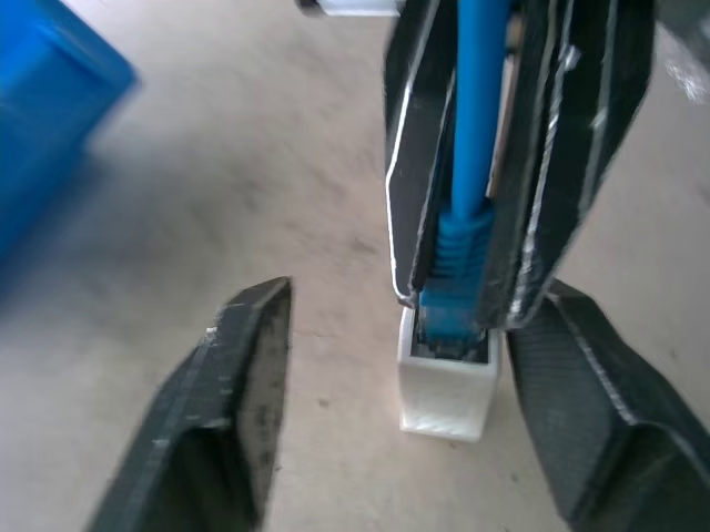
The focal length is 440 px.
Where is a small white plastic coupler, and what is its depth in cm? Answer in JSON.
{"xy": [446, 389], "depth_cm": 9.1}
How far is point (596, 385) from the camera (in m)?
0.063
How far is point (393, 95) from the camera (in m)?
0.069
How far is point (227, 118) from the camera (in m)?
0.198
